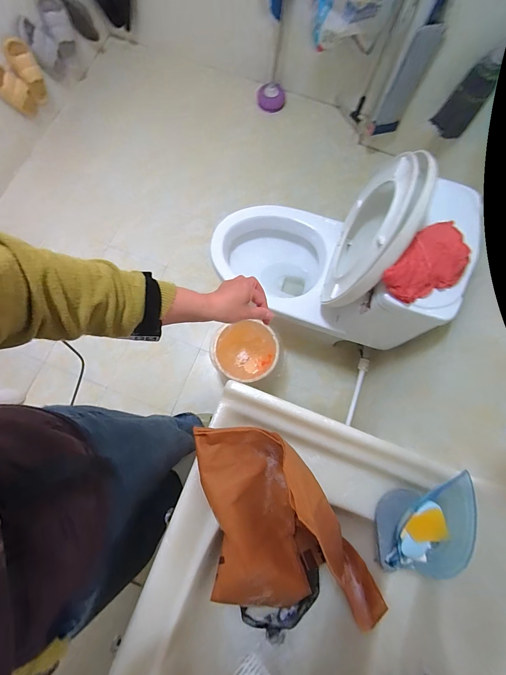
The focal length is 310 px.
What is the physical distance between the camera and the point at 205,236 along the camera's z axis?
153.1 centimetres

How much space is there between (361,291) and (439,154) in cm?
107.4

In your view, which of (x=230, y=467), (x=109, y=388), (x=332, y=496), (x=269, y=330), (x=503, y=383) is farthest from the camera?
(x=109, y=388)

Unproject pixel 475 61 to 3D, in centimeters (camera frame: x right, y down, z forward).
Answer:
(77.8, -96.5, 107.7)

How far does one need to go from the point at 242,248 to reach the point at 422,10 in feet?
3.415

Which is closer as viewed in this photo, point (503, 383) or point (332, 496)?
point (332, 496)

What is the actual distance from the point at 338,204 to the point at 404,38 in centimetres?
62.5

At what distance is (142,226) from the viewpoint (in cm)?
158.8

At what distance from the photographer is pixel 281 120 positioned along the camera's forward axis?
1.693 m

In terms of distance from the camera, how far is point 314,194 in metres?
1.607

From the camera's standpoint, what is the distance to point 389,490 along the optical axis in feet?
1.584

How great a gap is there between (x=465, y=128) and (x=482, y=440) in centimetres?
131.2

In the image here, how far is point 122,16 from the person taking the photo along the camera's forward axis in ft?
5.412

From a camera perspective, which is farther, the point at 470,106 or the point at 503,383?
the point at 470,106

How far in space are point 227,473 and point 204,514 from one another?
0.152 meters

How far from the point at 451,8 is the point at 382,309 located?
1.085 meters

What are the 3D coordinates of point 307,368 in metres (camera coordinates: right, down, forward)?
(0.236, 0.133, 1.325)

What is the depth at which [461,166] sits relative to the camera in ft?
4.265

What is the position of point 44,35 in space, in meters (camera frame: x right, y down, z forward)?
(-0.991, -1.433, 1.460)

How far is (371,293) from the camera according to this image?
0.756 meters

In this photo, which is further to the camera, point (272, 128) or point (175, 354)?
point (272, 128)

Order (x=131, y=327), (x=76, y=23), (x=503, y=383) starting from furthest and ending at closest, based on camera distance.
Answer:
(x=76, y=23)
(x=503, y=383)
(x=131, y=327)

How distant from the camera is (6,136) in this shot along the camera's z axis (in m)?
1.429
